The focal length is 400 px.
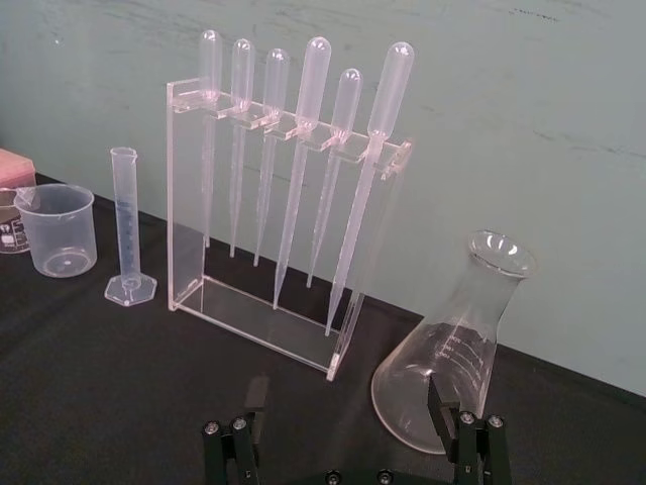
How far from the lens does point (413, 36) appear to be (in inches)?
20.24

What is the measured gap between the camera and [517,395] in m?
0.34

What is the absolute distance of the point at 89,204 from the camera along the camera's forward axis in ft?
1.10

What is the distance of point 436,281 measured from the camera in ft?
2.14

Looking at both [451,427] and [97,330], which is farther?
[97,330]

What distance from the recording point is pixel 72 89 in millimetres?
748

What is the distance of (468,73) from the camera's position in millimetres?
509

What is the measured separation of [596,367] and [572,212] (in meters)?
0.27

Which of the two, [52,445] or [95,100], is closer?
[52,445]

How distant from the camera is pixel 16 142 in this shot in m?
0.87

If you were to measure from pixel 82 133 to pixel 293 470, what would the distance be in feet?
2.64

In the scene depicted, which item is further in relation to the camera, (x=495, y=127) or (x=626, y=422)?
(x=495, y=127)

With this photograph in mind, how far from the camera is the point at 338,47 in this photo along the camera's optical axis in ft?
1.82

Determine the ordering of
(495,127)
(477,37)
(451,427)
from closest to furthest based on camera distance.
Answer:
1. (451,427)
2. (477,37)
3. (495,127)

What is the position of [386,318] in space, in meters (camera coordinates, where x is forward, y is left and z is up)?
(0.393, -0.058, -0.069)

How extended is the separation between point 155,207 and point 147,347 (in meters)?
0.57

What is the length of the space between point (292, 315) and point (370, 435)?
0.406ft

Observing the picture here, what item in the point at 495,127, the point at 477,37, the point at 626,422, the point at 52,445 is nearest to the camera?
the point at 52,445

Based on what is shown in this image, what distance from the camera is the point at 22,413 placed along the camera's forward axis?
0.25 metres

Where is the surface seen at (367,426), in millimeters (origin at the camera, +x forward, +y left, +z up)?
(290, -30, -130)

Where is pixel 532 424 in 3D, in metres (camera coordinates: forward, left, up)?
(0.322, -0.168, -0.144)

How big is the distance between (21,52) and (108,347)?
0.75 meters

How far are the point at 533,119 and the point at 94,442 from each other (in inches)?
22.24
